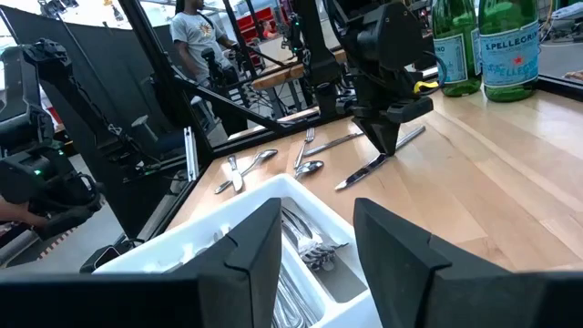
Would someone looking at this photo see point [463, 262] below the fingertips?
Yes.
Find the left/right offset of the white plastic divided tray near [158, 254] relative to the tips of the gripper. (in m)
Left by 0.204 metres.
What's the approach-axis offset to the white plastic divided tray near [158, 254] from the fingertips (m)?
0.256 metres.
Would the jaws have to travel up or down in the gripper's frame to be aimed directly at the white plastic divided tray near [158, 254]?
Down.
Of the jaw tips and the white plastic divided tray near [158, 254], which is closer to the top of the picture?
The jaw tips.
